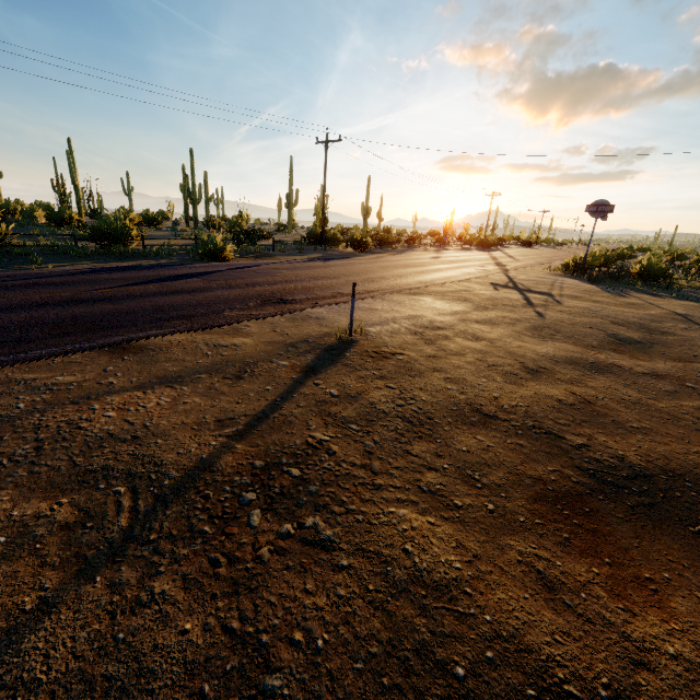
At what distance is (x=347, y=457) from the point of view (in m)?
3.57

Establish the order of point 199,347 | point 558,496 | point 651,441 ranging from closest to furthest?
point 558,496 < point 651,441 < point 199,347

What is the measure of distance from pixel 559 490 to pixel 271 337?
518 cm

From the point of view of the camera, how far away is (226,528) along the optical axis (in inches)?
106

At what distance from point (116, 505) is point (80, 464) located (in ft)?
2.33

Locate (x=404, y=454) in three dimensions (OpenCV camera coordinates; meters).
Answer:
(0.58, 1.12, 3.77)

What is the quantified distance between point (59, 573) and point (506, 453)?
160 inches

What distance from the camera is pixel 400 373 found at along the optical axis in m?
5.74

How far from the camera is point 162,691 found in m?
1.74

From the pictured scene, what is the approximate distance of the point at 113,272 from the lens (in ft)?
38.1

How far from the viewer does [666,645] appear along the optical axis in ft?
7.24

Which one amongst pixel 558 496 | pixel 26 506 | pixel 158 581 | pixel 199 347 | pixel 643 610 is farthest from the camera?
pixel 199 347

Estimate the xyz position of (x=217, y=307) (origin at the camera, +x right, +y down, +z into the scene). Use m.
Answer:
(-3.12, -0.99, 8.22)

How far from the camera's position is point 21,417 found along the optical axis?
365cm

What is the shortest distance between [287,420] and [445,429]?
1940 mm

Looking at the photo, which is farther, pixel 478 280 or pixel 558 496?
pixel 478 280

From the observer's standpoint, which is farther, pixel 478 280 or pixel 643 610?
pixel 478 280

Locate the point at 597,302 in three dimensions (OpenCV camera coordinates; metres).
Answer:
(10.02, -1.92, 14.16)

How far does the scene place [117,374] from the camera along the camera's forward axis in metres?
4.80

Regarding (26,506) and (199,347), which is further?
(199,347)

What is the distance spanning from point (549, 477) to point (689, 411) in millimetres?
3954

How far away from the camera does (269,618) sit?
209 centimetres

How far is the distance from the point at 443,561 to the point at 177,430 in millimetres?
2857
